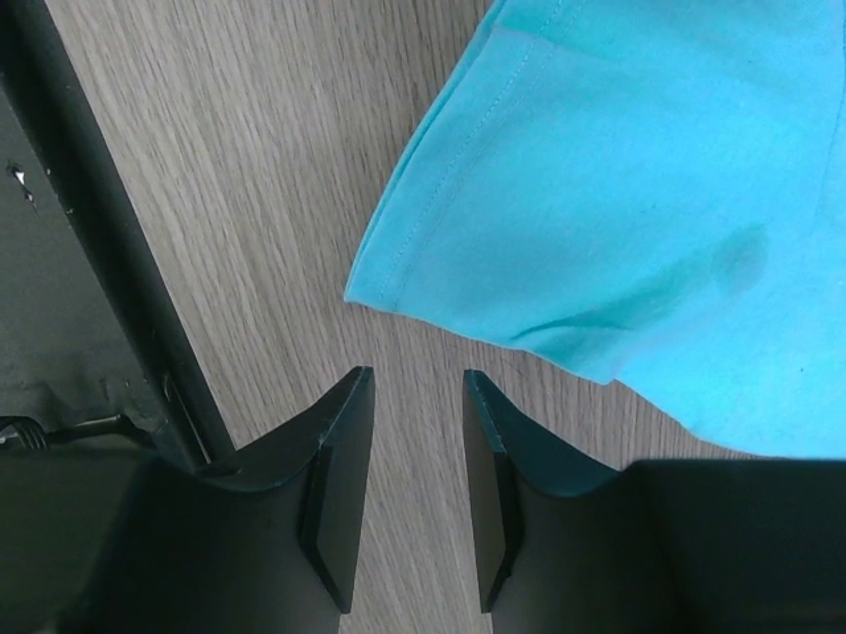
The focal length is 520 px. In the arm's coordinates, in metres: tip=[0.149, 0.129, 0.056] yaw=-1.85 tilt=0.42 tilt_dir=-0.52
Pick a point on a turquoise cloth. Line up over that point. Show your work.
Turquoise cloth: at (612, 204)
Spot straight below the gripper: (404, 312)
Error right in the image ≈ 0.071 m
Error up in the image ≈ 0.039 m
Image right, in the arm's axes = (cos(yaw), sin(yaw)) = (cos(-1.85), sin(-1.85)) = (-0.276, -0.961)
Image up, in the arm's axes = (-sin(yaw), cos(yaw)) = (0.961, -0.276)
Move = error right × image right + error up × image up = 0.071 × (-0.276, -0.961) + 0.039 × (0.961, -0.276) = (0.018, -0.079) m
Goal = tip + move = (0.149, 0.129) + (0.018, -0.079) = (0.167, 0.050) m
Length of the move = √(0.018² + (-0.079)²) = 0.081 m
Lined up before moving (within 0.02 m)? 0.081 ≥ 0.02, so no
